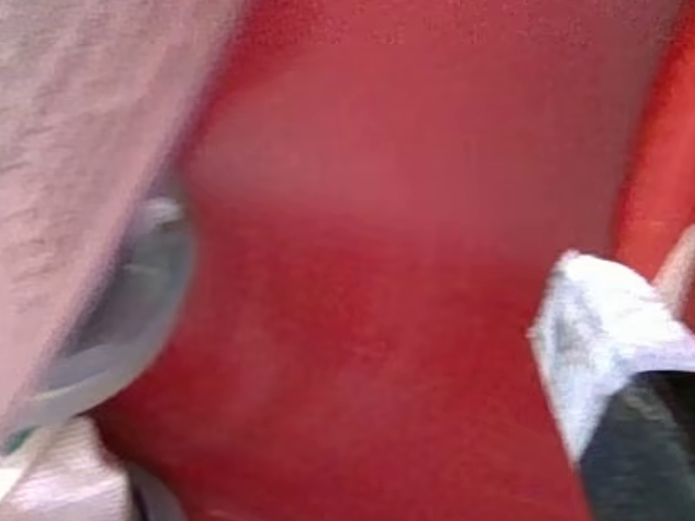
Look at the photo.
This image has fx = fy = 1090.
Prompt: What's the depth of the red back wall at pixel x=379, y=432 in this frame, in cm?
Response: It's roughly 38.7 cm from the lens.

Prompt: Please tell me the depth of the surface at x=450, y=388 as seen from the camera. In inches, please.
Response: Roughly 14.0 in.

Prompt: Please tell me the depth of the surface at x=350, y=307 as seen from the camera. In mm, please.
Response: 336 mm or so.

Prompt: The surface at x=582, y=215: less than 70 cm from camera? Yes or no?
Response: Yes.

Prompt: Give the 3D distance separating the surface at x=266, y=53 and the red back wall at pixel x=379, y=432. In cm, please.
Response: Estimated: 16.5 cm.

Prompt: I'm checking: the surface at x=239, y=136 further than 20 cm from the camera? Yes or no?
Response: Yes.

